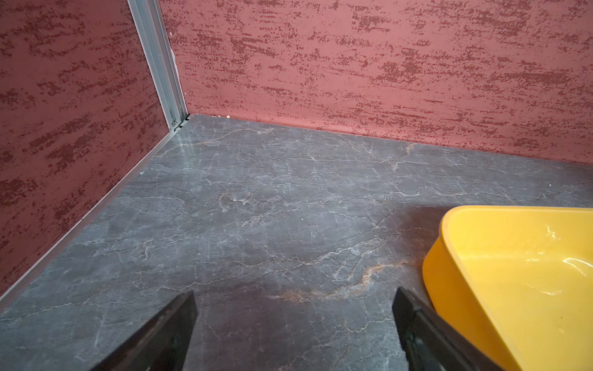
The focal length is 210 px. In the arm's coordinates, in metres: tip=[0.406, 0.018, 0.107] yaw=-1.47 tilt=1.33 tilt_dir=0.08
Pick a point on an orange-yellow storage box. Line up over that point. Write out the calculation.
Orange-yellow storage box: at (448, 276)
Where the gripper would land: (283, 359)
Gap right in the picture ≈ 0.130 m
Gap up in the picture ≈ 0.042 m
Picture right, in the arm's axes = (cos(yaw), sin(yaw)) = (cos(-1.47), sin(-1.47)) = (0.101, -0.995)
Picture up, in the arm's axes = (-sin(yaw), cos(yaw)) = (0.995, 0.101)
Move = gap right × picture right + gap up × picture up = 0.130 × (0.101, -0.995) + 0.042 × (0.995, 0.101) = (0.055, -0.125) m
New position = tip + move = (0.406, 0.018) + (0.055, -0.125) = (0.461, -0.107) m
Distance to move = √(0.055² + (-0.125)²) = 0.137 m
Lined up before moving (within 0.02 m)? 0.137 ≥ 0.02, so no
